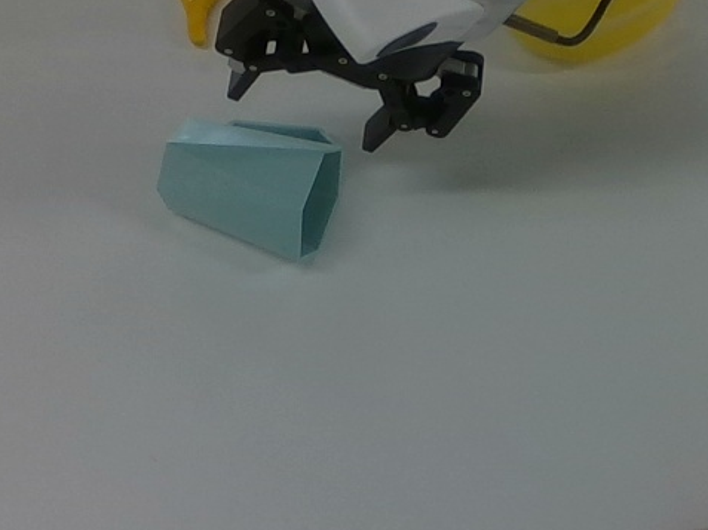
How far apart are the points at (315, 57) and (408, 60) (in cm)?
6.7
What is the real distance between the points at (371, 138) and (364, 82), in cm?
6.6
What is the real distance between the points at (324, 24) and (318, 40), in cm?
1.7
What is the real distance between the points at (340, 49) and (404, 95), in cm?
6.0
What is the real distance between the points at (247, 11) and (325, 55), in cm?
4.9
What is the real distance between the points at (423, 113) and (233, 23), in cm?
12.7
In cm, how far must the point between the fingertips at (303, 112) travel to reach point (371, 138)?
4.6
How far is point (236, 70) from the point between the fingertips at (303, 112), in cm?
6.0
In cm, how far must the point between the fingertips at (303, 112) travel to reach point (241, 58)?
6.8
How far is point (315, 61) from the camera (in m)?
0.74
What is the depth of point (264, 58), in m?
0.76
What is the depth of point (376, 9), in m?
0.62
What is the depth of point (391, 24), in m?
0.62
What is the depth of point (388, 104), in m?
0.78
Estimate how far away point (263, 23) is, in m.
0.73
